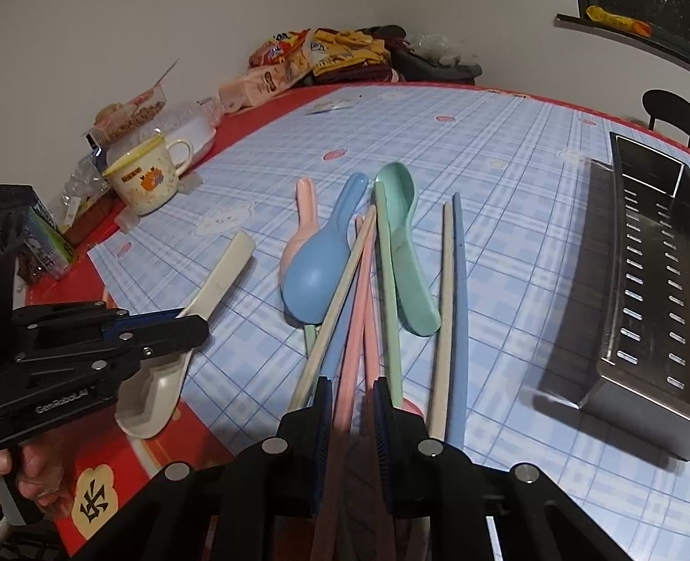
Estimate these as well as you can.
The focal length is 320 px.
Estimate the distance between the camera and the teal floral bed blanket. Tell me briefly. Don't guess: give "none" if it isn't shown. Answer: none
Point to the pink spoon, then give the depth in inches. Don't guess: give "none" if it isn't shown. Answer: column 303, row 217, 9.7 inches
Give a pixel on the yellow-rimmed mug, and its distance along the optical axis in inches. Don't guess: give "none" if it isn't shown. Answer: column 143, row 180, 13.1 inches
